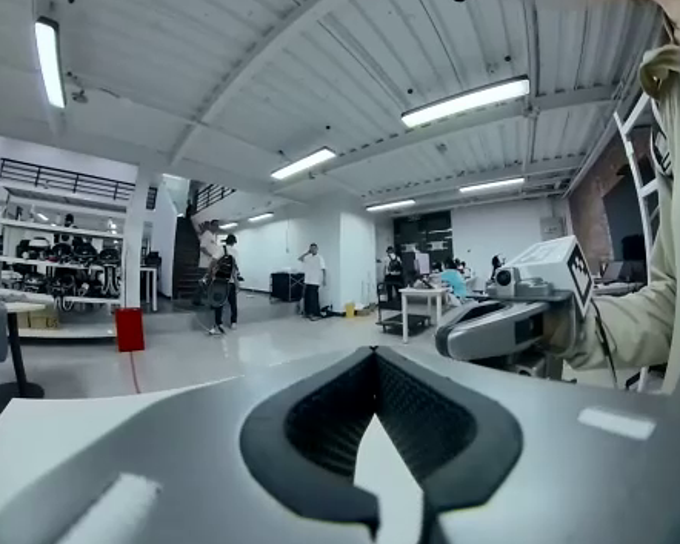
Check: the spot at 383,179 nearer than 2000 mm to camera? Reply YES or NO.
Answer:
NO
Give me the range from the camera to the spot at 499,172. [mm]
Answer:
about 3235 mm
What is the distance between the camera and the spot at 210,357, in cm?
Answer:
about 268.3 cm
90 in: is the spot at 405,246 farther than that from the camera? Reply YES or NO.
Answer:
YES
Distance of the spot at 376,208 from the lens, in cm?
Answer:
about 458.4 cm
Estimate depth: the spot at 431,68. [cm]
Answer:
about 150.6 cm
